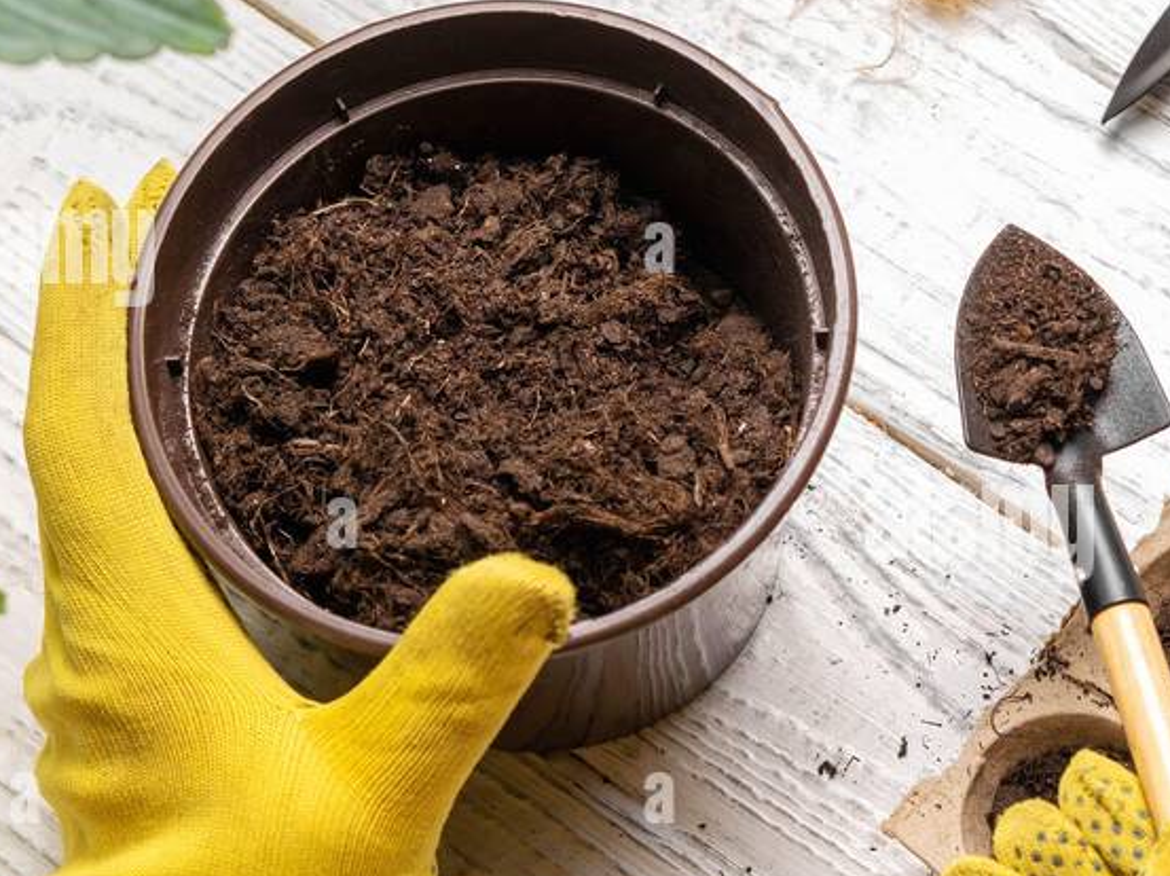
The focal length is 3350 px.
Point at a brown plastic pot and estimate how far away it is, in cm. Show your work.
Location: (510, 113)
Edges: (400, 17), (669, 712)
Span in pixels = sqrt((669 - 400)^2 + (712 - 17)^2) = 745 px
Actual span ≈ 14.8 cm
Depth = focal length * actual span / span in pixels = 3350 * 14.8 / 745 = 66.6 cm
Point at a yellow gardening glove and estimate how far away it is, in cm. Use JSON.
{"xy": [229, 794], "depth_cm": 64.9}
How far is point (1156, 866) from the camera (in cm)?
65.9
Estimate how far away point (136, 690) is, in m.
0.653
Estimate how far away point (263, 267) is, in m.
0.665
